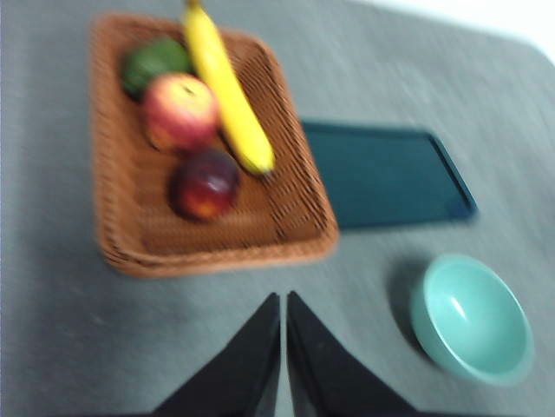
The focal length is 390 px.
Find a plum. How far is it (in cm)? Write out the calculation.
Position in the image: (205, 185)
Edges: (179, 211), (231, 159)
Size in the image = √((231 − 179)² + (211 − 159)²) = 74 px
True size ≈ 6.4 cm
Distance from the camera = focal length × true size ÷ size in the image = 390 × 6.4 ÷ 74 = 33.7 cm
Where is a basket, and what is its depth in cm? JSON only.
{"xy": [117, 253], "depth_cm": 27.2}
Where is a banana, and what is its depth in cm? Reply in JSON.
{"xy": [226, 91], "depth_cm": 40.8}
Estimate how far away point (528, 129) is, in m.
0.745
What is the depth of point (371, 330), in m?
0.389
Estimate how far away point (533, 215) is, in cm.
60.0
